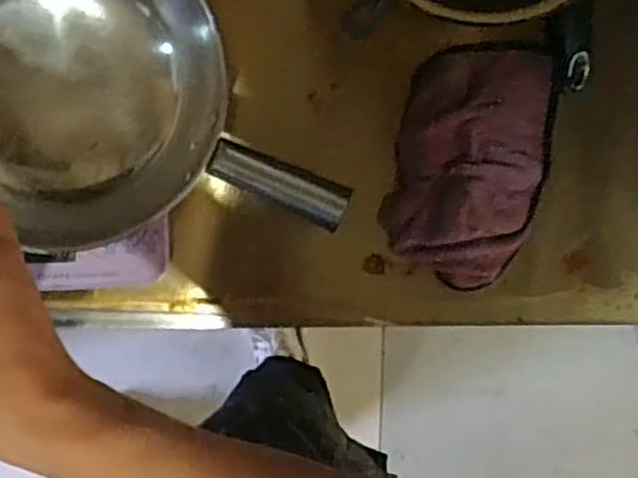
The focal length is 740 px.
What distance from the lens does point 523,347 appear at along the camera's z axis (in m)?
1.418

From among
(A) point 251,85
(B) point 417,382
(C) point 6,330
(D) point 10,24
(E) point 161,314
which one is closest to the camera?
(C) point 6,330

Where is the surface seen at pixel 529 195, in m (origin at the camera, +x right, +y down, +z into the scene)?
(0.163, -0.034, 0.578)

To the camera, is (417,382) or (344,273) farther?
(417,382)

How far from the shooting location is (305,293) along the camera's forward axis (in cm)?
60.5

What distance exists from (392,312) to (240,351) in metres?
0.818

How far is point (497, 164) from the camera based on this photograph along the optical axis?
0.580 meters

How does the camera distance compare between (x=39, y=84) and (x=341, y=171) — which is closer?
(x=39, y=84)

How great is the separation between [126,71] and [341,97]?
0.185 m

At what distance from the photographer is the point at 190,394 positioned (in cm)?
140.1

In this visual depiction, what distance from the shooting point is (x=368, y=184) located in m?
0.600

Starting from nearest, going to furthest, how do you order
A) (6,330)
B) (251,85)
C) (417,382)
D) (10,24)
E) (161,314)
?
(6,330) → (10,24) → (161,314) → (251,85) → (417,382)

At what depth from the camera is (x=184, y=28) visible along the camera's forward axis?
491 millimetres

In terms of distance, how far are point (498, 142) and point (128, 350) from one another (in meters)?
0.978

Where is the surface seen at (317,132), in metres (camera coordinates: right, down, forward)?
(-0.001, -0.091, 0.629)

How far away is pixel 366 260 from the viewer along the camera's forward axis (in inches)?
23.48

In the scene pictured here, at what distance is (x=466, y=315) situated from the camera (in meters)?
0.607

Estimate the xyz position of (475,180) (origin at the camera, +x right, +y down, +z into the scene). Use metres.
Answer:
(0.119, -0.045, 0.568)

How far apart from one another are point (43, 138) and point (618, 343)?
4.011ft

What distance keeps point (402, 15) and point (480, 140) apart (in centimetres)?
12.2

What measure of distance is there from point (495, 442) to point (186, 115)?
113.9 centimetres

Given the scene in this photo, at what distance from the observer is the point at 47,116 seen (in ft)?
1.707
